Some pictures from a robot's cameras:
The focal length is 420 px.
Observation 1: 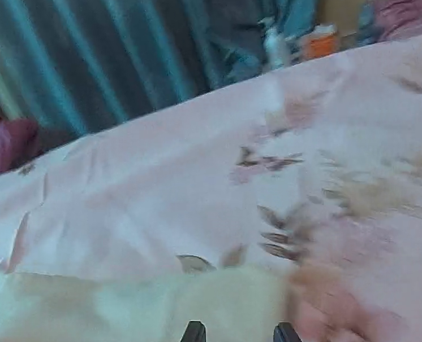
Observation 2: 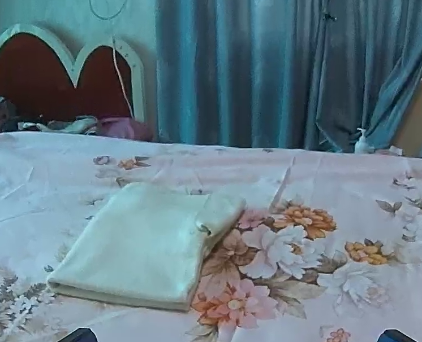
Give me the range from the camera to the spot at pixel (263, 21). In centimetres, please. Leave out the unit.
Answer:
183.6
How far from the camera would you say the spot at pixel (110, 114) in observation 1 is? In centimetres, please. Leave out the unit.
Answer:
161.1
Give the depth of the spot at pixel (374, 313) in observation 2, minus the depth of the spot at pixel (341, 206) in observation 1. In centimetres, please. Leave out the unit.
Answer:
16.9
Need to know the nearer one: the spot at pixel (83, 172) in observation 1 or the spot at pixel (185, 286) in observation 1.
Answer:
spot at pixel (185, 286) in observation 1
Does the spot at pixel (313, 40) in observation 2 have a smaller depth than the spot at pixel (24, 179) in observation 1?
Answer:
no
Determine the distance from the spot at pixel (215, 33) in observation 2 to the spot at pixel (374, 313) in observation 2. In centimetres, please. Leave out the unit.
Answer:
169.1
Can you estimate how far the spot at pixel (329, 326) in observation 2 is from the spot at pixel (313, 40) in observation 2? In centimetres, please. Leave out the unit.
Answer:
160.7
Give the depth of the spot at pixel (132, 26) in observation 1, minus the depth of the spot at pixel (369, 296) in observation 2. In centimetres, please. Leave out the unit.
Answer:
97.7
